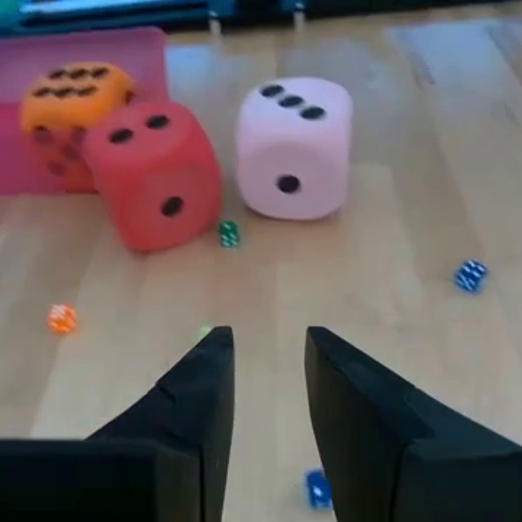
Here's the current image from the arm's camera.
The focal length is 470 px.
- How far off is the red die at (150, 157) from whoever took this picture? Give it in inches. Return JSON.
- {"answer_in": 12.6}
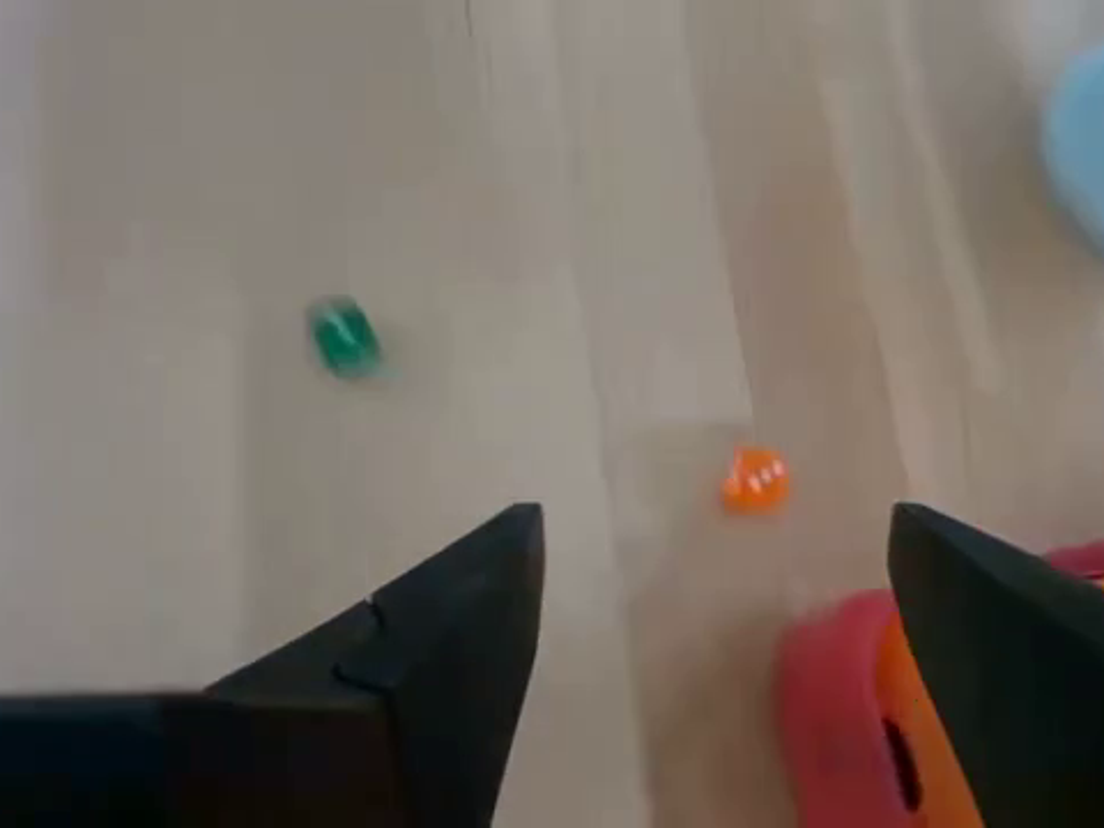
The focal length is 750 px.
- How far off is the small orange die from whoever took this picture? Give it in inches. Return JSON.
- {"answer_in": 8.4}
